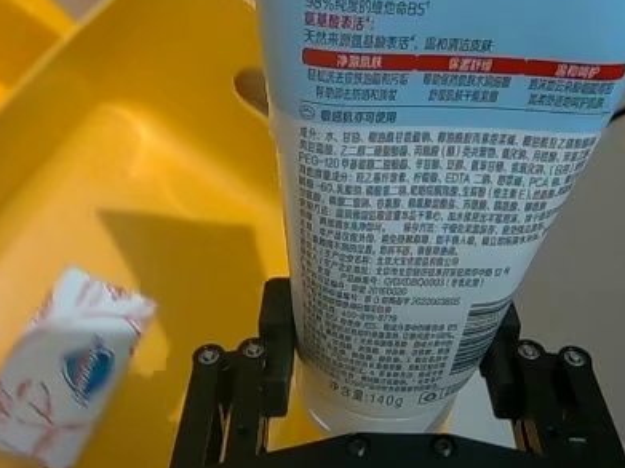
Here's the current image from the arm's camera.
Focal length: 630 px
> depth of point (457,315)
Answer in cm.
13.0cm
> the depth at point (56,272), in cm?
31.7cm
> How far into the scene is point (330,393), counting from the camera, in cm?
15.6cm
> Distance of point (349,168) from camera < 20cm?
Yep
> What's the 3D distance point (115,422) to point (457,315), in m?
0.233m
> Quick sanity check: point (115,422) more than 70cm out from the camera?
Nope
